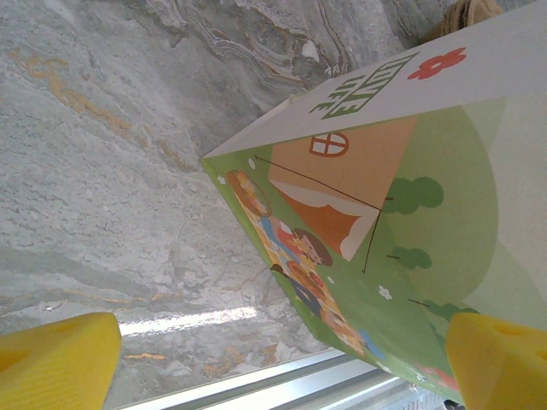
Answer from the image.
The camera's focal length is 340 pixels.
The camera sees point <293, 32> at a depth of 30.1 cm.
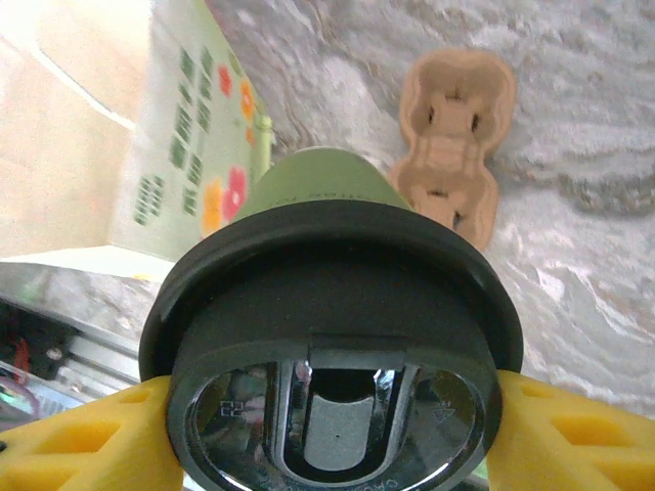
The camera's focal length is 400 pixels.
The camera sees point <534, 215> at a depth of 42.5 cm.
